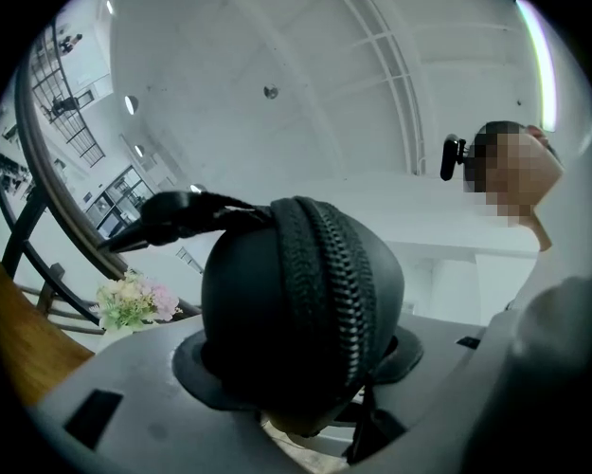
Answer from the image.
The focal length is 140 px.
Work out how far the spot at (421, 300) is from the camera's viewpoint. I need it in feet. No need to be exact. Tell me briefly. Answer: Roughly 7 feet from the viewpoint.
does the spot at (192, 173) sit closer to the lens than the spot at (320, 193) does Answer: no
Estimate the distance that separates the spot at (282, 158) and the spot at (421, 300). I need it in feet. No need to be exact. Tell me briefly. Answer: It's about 13 feet.
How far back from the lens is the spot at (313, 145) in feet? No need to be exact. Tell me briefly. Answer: The depth is 7 feet.
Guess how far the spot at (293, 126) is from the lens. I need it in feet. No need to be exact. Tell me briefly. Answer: I'd say 7 feet.
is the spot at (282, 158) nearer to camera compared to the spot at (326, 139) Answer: no
